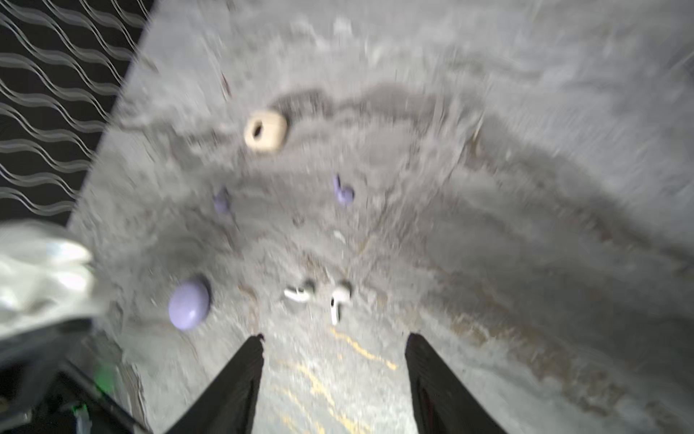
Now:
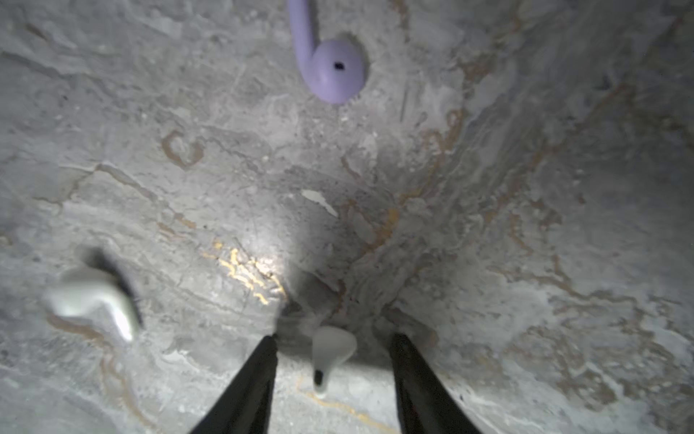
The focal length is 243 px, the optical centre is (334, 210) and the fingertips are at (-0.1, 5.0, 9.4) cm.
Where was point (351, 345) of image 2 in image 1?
[350, 299]
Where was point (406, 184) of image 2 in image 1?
[369, 229]
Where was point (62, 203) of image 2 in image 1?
[257, 239]
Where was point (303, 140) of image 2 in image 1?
[335, 216]
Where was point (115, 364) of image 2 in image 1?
[255, 309]
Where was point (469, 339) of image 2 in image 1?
[402, 298]
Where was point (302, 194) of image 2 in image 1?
[334, 234]
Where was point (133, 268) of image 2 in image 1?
[273, 263]
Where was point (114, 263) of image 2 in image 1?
[267, 262]
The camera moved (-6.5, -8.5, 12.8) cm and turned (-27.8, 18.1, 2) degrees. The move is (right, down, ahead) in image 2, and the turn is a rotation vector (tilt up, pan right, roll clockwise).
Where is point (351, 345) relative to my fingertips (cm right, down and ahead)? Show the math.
Match in image 1: (350, 299)
Lens distortion: small
Without the rotation = (350, 299) rotated by (27.8, -18.1, -2) degrees = (273, 178)
Shift in y = 178 - 345 = -167 px
Pixels from centre = 178 - 210 = -32 px
Depth = (focal length * move down - pixels from centre * move ahead) / shift = (243 * (-8.5) - (-32) * 12.8) / (-167) = (-2065.5 - (-409.6)) / (-167) = -1655.9 / (-167) = 9.9 cm
Right of the camera ~ 0.7 cm
Down from the camera ~ 5.2 cm
From the fingertips = (right, down, depth) - fingertips = (0.7, 5.2, 9.9) - (-0.1, 5.0, 9.4) = (0.8, 0.2, 0.5) cm
Between the fingers? yes
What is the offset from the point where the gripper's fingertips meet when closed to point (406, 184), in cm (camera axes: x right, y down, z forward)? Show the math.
Match in image 1: (369, 229)
Lens distortion: small
Without the rotation = (369, 229) rotated by (27.8, -18.1, -2) degrees = (288, 104)
Shift in x = 288 - 406 = -118 px
Pixels from centre = 288 - 334 = -46 px
Depth = (focal length * move right - pixels from centre * move ahead) / shift = (243 * (-6.5) - (-46) * 12.8) / (-118) = (-1579.5 - (-588.8)) / (-118) = -990.7 / (-118) = 8.4 cm
Right of the camera = (x - centre x) * depth / focal length = (406 - 334) * 8.4 / 243 = 2.5 cm
Down from the camera = (y - centre y) * depth / focal length = (184 - 210) * 8.4 / 243 = -0.9 cm
From the fingertips = (right, down, depth) - fingertips = (2.5, -0.9, 8.4) - (-0.1, 5.0, 9.4) = (2.6, -5.9, -1.0) cm
Between the fingers? no
